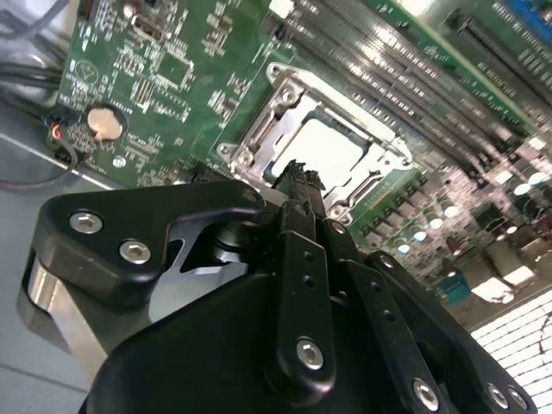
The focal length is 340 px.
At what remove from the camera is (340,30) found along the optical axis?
0.16 m

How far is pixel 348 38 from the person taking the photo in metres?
0.16

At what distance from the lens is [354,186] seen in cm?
21.1

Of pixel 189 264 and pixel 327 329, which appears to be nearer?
pixel 327 329

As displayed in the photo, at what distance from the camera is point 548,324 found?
20.4 cm

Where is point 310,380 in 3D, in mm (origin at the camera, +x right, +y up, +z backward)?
(6, -30, -58)

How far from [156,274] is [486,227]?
0.22 metres

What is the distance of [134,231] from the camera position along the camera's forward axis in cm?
7.5

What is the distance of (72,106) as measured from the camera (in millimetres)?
197

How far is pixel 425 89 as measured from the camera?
176 millimetres

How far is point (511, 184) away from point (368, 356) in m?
0.19

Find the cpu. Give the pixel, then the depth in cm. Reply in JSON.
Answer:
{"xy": [324, 147], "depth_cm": 19.3}

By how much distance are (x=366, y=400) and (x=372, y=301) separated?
0.03 m

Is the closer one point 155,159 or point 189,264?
point 189,264

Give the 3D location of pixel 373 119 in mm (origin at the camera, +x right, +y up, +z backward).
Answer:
(55, 48, -189)

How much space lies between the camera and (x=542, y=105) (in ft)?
0.56

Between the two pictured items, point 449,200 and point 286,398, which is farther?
point 449,200

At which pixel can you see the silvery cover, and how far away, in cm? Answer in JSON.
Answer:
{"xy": [285, 90], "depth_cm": 17.7}
